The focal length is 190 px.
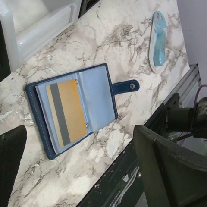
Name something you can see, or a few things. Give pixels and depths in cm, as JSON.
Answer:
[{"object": "card holder", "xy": [100, 92], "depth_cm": 31.0}, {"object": "gold-tan credit card", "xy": [67, 111], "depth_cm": 25.8}]

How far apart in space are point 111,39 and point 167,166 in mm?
300

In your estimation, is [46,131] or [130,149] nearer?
[46,131]

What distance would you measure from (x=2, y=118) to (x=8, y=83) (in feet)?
0.133

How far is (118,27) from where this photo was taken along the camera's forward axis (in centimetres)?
36.8

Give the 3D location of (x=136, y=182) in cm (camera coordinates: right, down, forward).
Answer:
(6.9, 16.7, 39.9)

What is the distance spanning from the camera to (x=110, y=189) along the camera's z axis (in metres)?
0.341

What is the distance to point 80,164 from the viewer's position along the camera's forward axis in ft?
0.943

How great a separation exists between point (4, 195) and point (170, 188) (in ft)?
0.300

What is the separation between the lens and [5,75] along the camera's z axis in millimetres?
174

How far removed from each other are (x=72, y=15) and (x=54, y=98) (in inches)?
4.23

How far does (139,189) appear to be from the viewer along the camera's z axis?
1.336 ft

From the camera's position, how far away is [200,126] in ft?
1.396

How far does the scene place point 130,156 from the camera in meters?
0.393

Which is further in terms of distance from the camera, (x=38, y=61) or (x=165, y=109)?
(x=165, y=109)

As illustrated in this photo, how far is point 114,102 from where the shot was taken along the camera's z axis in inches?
13.47

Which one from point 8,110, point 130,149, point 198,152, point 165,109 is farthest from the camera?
point 198,152

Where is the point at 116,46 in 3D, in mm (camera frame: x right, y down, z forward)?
(24, -109, 362)
